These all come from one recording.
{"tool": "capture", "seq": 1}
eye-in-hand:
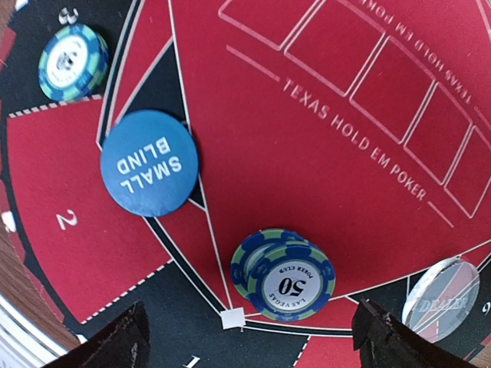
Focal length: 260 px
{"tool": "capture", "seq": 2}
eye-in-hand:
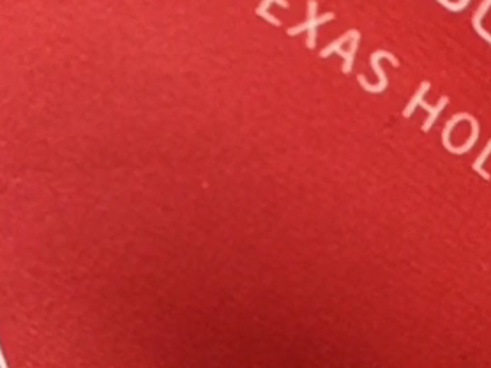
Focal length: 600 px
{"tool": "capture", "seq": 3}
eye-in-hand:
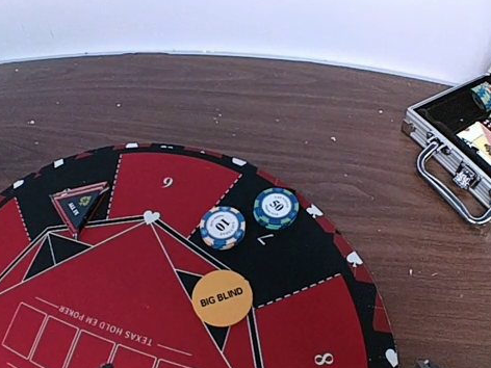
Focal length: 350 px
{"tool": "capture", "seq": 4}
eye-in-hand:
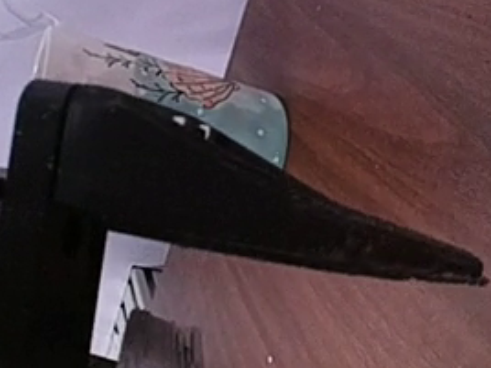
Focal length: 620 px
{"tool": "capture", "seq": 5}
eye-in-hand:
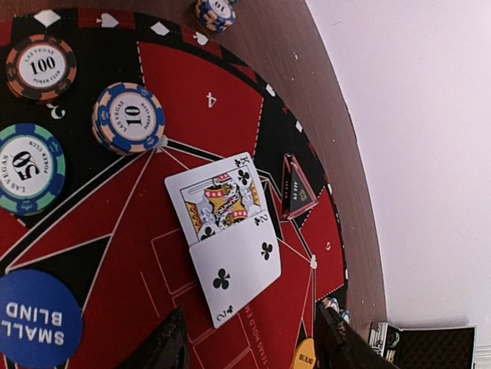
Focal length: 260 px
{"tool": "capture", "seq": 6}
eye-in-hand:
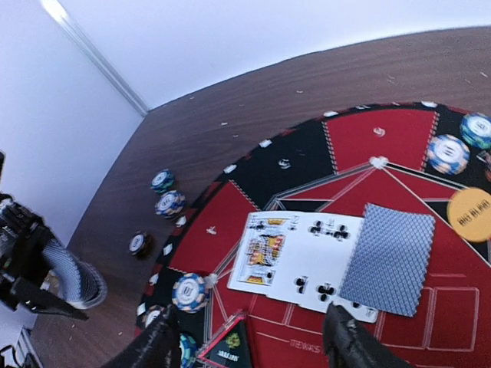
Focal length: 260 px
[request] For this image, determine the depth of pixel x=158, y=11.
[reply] 48.4 centimetres
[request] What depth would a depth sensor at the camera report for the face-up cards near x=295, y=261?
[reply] 21.8 centimetres
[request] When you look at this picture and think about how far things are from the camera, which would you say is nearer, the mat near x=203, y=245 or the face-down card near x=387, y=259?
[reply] The face-down card
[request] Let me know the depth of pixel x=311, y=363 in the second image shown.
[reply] 8.2 centimetres
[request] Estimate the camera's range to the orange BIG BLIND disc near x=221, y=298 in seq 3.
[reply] 26.9 centimetres
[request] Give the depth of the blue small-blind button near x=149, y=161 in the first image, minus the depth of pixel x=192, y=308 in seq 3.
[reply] -15.9 centimetres
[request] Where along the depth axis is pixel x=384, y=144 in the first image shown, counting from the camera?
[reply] 11.4 centimetres
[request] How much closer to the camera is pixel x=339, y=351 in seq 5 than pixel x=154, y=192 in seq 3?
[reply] 27.9 centimetres
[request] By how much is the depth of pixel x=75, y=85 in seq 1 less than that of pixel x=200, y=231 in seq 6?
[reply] 20.4 centimetres
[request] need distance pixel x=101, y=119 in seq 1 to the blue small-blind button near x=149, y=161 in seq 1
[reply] 3.5 centimetres
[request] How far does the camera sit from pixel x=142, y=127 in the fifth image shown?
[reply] 13.0 centimetres
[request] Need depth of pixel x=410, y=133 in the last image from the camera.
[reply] 23.6 centimetres
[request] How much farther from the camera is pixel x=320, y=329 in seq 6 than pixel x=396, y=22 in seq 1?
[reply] 6.7 centimetres
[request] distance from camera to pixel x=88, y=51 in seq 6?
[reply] 59.1 centimetres
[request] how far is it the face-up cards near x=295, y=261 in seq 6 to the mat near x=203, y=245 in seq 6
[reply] 11.5 centimetres
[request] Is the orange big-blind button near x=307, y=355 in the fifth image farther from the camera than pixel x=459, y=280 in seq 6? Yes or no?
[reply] Yes
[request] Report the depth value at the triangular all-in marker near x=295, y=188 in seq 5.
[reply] 25.0 centimetres
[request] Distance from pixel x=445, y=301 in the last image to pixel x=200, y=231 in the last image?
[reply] 26.1 centimetres
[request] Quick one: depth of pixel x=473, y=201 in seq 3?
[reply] 32.3 centimetres
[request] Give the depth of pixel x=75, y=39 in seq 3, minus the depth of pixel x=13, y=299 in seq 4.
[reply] 46.8 centimetres
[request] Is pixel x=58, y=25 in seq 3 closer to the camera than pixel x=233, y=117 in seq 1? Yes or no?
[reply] No
